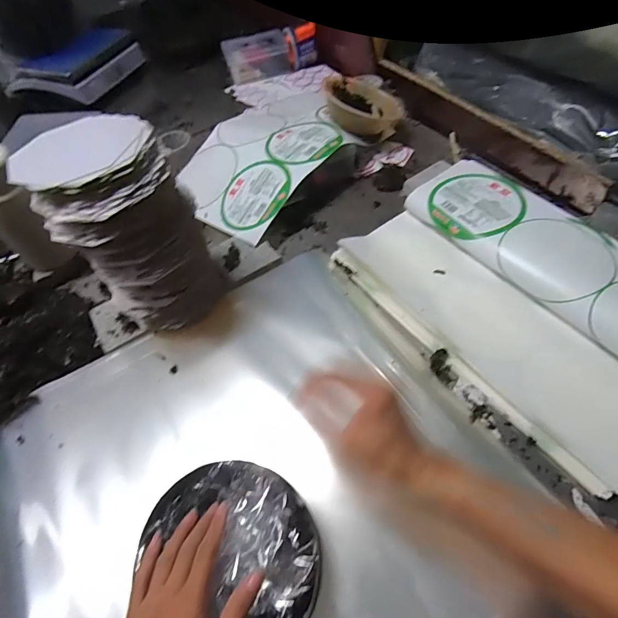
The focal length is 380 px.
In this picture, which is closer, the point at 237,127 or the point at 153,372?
the point at 153,372

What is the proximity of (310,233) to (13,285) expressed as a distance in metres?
0.560

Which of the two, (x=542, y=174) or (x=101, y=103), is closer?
(x=542, y=174)

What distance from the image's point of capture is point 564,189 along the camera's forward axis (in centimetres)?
72.4

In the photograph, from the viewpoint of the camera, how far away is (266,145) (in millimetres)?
798

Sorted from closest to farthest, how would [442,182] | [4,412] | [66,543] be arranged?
[66,543]
[4,412]
[442,182]

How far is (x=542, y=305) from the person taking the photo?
1.870 ft

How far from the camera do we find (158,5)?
1436 millimetres

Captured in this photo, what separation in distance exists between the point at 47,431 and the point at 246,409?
0.273 m

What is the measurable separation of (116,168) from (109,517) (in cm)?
41.9

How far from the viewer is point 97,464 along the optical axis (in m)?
0.509

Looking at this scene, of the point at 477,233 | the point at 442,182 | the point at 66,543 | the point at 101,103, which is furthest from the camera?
the point at 101,103

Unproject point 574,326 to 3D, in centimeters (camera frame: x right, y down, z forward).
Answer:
(37.6, 2.4, 54.2)

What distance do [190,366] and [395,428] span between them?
359 millimetres

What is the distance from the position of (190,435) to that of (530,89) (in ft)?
2.753

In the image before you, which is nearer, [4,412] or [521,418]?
[521,418]

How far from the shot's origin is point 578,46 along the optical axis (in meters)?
0.581

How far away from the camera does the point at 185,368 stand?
22.66 inches

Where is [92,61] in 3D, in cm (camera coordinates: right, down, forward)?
(-60.7, -69.3, 107.1)

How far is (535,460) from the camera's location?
0.475 m

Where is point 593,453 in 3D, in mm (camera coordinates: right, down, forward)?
(340, 173, 458)

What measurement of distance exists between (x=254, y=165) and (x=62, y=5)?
0.981m

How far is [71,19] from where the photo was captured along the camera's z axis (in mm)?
1235
